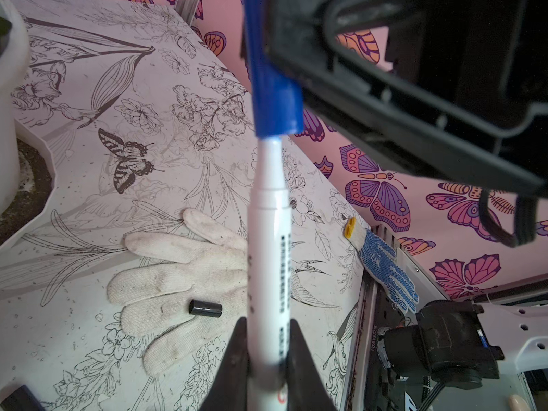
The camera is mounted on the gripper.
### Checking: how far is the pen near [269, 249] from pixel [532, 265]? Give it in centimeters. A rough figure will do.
75 cm.

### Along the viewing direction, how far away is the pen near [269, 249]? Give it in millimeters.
63 mm.

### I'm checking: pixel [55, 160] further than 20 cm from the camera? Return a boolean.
True

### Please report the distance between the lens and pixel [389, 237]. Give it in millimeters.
624 mm.

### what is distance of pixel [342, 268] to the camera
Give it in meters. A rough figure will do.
0.45 m.

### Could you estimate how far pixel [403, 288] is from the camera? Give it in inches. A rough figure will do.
20 in.

